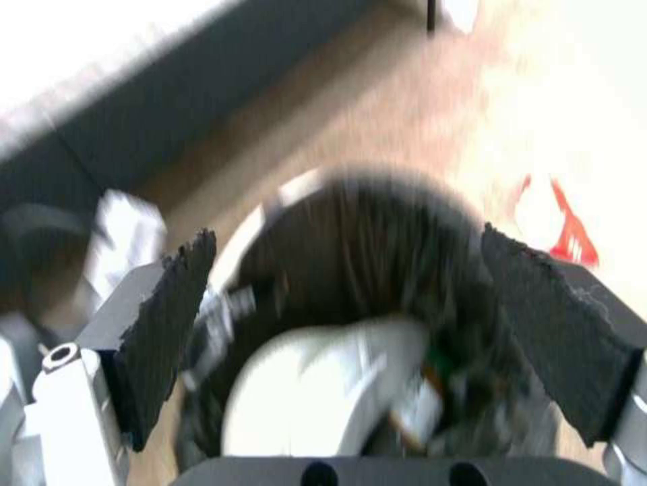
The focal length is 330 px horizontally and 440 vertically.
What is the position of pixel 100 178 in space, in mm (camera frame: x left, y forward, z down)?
(450, 653, -95)

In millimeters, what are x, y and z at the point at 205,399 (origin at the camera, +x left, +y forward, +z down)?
(95, 261, 94)

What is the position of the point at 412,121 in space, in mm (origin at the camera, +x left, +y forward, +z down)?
(-225, 853, -235)

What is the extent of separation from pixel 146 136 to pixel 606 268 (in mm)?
882

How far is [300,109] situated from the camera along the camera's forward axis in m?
0.977

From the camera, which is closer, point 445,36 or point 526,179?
point 526,179

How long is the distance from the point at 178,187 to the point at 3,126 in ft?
1.328

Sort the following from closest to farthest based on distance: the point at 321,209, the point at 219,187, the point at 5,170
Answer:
1. the point at 321,209
2. the point at 5,170
3. the point at 219,187

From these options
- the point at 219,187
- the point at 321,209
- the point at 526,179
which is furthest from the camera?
the point at 219,187

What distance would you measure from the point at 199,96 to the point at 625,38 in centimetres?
103.8

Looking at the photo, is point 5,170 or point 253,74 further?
point 253,74

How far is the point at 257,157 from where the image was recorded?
2.988ft

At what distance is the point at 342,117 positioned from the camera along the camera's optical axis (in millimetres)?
920

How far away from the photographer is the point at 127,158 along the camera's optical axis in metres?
0.669

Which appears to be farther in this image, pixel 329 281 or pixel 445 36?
pixel 445 36

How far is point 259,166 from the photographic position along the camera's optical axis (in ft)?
2.920

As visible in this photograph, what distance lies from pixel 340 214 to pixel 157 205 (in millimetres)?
755

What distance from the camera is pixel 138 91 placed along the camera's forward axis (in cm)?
62.1

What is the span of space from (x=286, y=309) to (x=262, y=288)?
37mm

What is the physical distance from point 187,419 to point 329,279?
158 millimetres

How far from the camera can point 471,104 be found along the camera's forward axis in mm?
837

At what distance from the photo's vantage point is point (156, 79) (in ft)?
2.066

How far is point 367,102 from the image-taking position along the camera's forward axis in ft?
3.037
